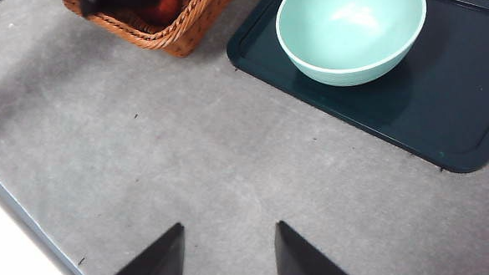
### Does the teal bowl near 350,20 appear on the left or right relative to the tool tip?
Measured against the claw, the teal bowl near 350,20 lies right.

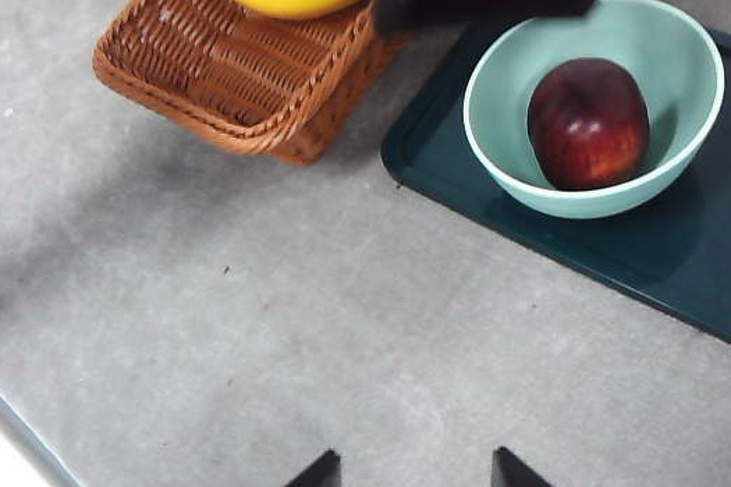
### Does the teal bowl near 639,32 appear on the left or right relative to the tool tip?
Measured against the claw, the teal bowl near 639,32 lies right.

